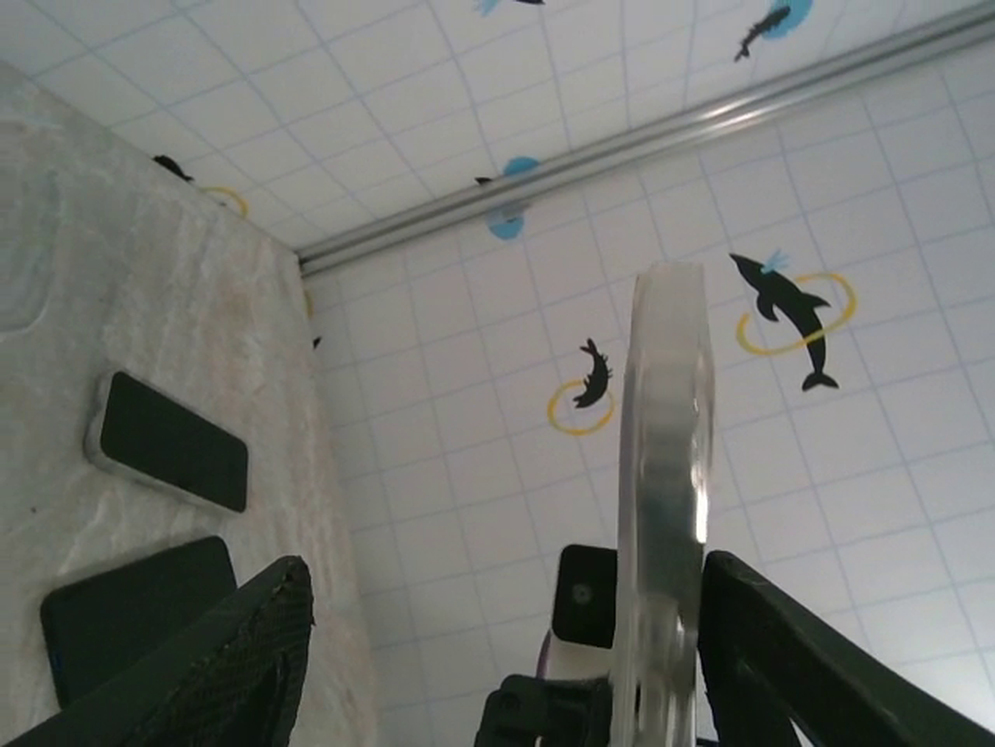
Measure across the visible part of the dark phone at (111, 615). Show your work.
True span ≈ 14.4 cm
Edge pixels: (48, 656), (225, 545)
Span in the image = sqrt((225 - 48)^2 + (656 - 545)^2) = 209 px
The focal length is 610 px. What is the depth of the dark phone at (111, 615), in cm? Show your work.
Distance from the camera = focal length * true span / span in the image = 610 * 14.4 / 209 = 42.0 cm
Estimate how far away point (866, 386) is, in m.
0.67
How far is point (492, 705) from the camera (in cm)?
23.6
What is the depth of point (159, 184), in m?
0.55
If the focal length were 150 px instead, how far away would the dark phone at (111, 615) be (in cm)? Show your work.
Distance from the camera = focal length * true span / span in the image = 150 * 14.4 / 209 = 10.3 cm
